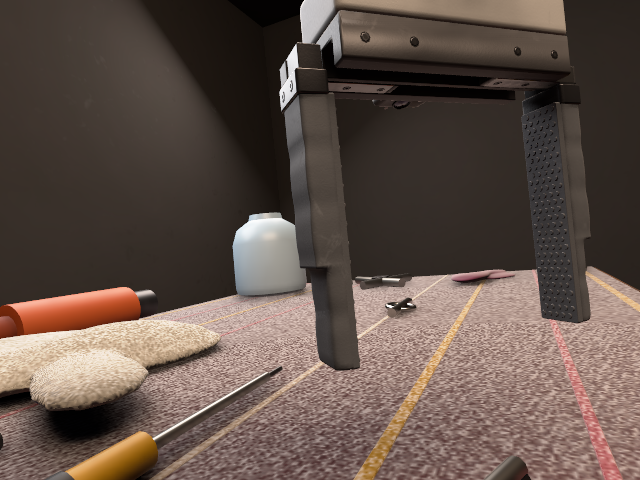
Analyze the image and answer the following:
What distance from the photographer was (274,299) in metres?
1.316

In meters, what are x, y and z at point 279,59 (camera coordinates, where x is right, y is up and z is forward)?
(-0.309, 1.379, 3.257)

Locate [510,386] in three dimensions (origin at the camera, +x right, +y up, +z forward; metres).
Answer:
(0.181, -0.139, 0.405)

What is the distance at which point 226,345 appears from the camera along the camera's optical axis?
0.715 m

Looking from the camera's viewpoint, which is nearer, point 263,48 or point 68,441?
point 68,441

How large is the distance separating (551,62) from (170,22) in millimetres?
2614

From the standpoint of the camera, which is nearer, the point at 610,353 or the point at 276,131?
the point at 610,353

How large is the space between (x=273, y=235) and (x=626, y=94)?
2219 mm

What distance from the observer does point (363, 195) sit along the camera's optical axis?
3006mm

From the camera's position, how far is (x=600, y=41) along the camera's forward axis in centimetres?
239.6

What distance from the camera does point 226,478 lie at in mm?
289

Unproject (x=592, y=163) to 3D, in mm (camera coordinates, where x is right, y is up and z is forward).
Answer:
(1552, 436, 2428)

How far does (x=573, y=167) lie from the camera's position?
0.231 metres

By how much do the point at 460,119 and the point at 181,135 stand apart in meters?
1.713

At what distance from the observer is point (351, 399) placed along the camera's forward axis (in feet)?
1.352

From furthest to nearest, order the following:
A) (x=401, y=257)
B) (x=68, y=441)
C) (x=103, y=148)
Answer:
1. (x=401, y=257)
2. (x=103, y=148)
3. (x=68, y=441)

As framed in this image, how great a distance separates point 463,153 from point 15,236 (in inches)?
94.30

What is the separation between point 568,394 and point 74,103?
2025 mm

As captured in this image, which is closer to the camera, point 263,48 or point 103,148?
point 103,148

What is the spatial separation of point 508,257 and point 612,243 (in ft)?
1.780

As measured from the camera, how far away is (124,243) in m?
1.958

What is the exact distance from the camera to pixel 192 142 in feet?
8.027

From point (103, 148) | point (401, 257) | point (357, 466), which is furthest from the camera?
point (401, 257)
